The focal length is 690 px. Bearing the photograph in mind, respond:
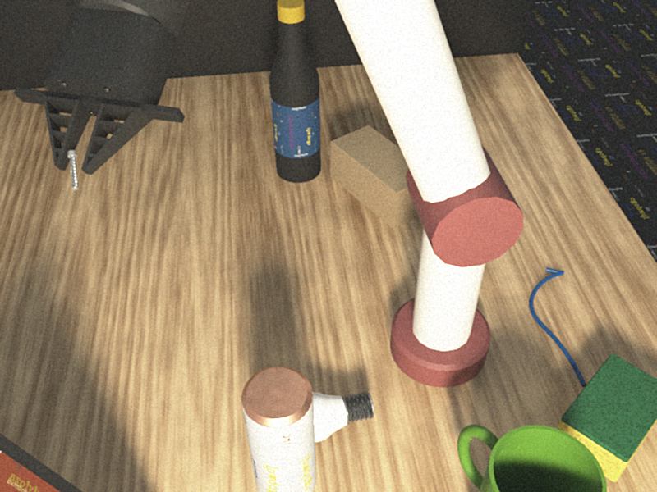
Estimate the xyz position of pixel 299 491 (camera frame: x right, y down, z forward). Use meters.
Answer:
(-0.024, 0.203, 0.567)

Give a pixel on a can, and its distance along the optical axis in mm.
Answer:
[281, 430], 495 mm

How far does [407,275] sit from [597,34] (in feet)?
8.031

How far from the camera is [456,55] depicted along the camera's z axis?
3.713ft

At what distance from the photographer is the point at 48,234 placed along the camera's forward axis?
2.728ft

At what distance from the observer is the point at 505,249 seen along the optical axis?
554 mm

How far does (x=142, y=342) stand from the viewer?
2.337 ft

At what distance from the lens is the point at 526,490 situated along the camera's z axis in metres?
0.577

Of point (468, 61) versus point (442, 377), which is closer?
point (442, 377)

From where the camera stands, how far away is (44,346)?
710 mm

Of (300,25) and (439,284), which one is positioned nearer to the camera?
(439,284)

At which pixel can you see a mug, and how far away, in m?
(532, 461), 0.545 m

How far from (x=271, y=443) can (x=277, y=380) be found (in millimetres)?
45

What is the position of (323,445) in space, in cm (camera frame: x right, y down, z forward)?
(-0.5, 18.2, 62.5)

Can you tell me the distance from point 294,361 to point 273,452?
0.181 metres

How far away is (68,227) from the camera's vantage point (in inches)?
33.10

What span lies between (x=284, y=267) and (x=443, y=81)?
0.381m

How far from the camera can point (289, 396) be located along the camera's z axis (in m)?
0.506

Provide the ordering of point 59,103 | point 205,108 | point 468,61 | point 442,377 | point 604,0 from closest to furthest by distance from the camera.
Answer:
point 59,103 → point 442,377 → point 205,108 → point 468,61 → point 604,0
